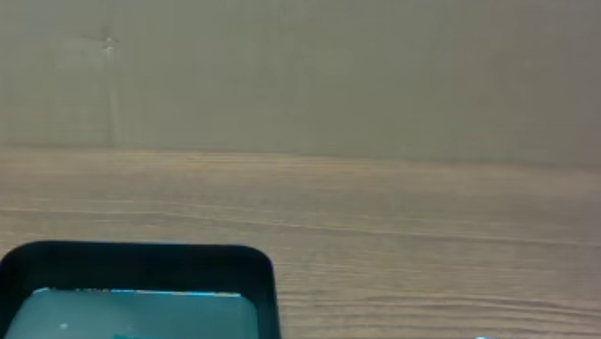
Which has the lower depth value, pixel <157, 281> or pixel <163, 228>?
Pixel <157, 281>.

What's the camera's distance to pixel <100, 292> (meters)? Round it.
0.37 m.

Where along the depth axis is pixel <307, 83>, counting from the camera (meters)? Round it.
0.61 m.

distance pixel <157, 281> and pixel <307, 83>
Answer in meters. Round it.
0.31 m.

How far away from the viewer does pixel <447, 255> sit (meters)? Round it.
0.47 m.

